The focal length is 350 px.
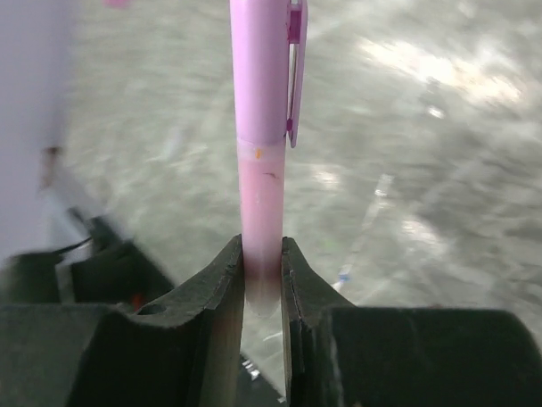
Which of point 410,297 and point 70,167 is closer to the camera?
point 410,297

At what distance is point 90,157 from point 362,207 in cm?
41.4

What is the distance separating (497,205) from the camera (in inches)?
7.30

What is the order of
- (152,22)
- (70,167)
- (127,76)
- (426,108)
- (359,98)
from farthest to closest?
(70,167), (127,76), (152,22), (359,98), (426,108)

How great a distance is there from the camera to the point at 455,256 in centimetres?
20.1

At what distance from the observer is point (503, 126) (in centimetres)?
18.1

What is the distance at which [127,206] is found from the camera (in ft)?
1.442

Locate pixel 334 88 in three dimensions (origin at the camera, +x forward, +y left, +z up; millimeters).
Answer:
(241, -44, 79)

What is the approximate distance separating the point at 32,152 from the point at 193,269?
1.303 feet

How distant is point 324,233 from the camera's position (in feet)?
0.844

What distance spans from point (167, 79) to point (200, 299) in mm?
331

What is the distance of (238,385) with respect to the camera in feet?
1.087

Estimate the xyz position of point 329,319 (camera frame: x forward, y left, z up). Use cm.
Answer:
(3.4, -0.6, -1.1)

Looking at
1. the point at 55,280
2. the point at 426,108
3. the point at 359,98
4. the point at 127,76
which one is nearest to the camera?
the point at 426,108

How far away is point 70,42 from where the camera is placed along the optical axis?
0.513 m

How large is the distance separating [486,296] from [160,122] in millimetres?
332

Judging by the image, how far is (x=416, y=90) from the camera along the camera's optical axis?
20.7 centimetres

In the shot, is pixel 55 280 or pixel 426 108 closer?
pixel 426 108

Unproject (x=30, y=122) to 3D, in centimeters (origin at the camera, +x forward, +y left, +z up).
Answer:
(54.3, 37.3, 12.5)

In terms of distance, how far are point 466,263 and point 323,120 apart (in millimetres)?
130

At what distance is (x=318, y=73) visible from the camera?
248mm

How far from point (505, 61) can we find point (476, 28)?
24 mm
